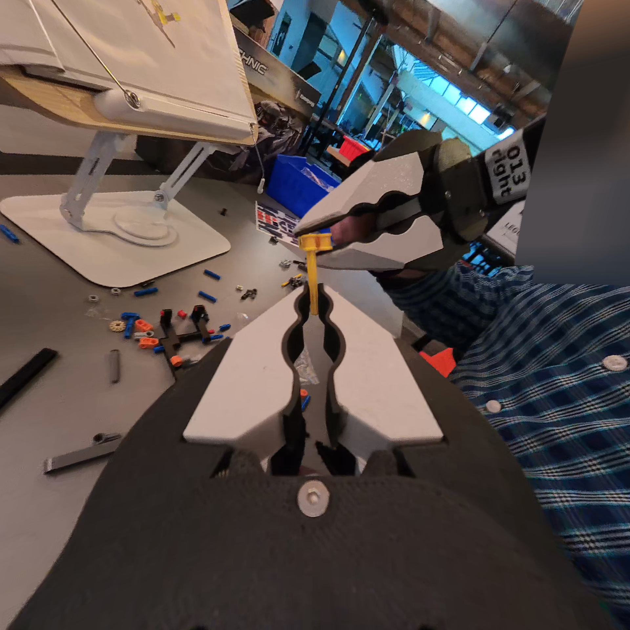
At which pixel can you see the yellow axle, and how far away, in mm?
[312, 283], 136 mm

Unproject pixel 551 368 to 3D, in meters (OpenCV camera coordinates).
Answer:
(0.198, 0.045, 0.221)

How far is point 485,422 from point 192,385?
0.08m

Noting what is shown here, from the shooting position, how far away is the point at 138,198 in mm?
415

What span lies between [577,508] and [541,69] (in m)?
4.79

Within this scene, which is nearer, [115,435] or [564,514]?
[564,514]

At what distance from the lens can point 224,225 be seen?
0.50m

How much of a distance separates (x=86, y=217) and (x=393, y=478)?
1.425ft

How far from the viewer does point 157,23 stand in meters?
0.24

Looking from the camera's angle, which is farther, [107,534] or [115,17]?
[115,17]

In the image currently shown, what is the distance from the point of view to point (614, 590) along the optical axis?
0.13 metres

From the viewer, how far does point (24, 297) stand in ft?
0.77

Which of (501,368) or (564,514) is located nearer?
(564,514)

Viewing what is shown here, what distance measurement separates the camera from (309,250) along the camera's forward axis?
0.13 m

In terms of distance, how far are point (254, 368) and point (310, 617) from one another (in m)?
0.06

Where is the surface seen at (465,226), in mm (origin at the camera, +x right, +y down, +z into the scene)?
(107, -63, 188)

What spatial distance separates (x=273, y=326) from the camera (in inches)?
3.96

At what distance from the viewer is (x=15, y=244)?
26.5 centimetres

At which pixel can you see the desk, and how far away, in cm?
(68, 392), 20.5 cm
